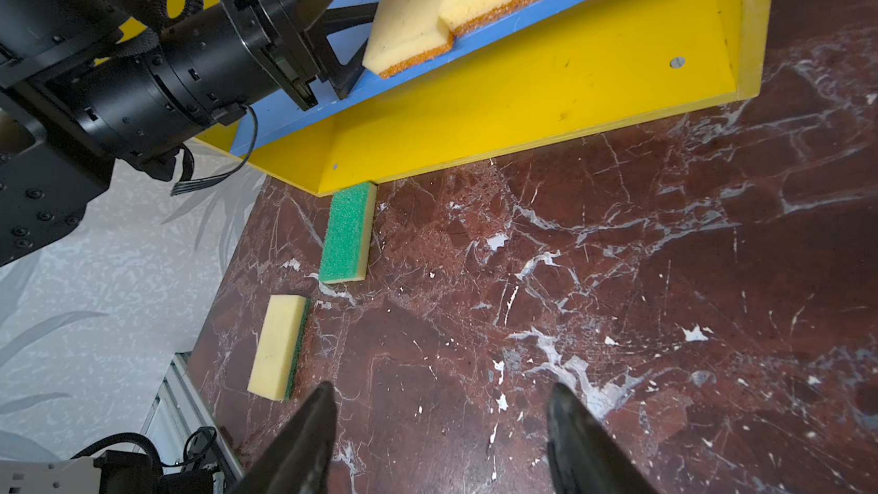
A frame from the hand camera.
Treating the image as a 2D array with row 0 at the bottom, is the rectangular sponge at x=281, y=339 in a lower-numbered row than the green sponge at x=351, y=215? yes
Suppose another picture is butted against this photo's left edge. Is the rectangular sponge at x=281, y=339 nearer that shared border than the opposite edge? yes
